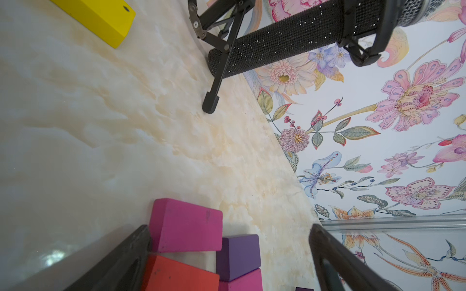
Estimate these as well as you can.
Question: What is the red block seen at (169, 275)'s position relative to the fingertips, in the tool frame?
Answer: 3.5 cm to the left; 1.6 cm down; 1.2 cm back

Question: How far left/right must the TCP travel to sit in line with the yellow block seen at (107, 16)?
Answer: 7.8 cm to the left

Question: How much approach distance remains between the fingertips and the yellow block seen at (107, 16)?
Answer: 6.4 cm

